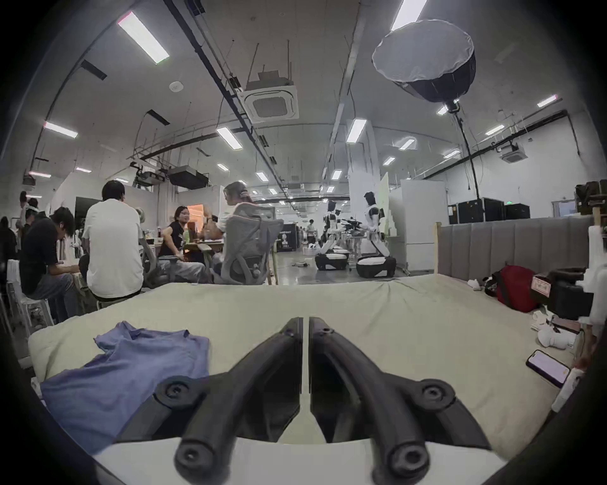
Next, the distance between the spot at pixel x=292, y=157 and the spot at pixel x=306, y=146. In m, please. Round it. Return JSON.

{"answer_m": 1.0}

Not the pixel distance, the real one: how far is the spot at pixel x=389, y=299 from the spot at pixel x=309, y=90 (m)? Round it. Return JSON.

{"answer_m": 5.6}

Do you think the spot at pixel x=281, y=105 or the spot at pixel x=389, y=299 is closer to the camera? Return JSON.

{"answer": "spot at pixel x=389, y=299"}

how far away is the spot at pixel x=207, y=166 from the spot at pixel x=281, y=105
In m, please. Round it. Return JSON.

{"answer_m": 5.4}

quick q: the spot at pixel x=306, y=146 farther from cam than the spot at pixel x=437, y=262? Return JSON.

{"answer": true}

How much extra depth does the spot at pixel x=292, y=157 have over the spot at pixel x=309, y=90 (m)? Round it. Return JSON.

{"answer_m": 3.9}

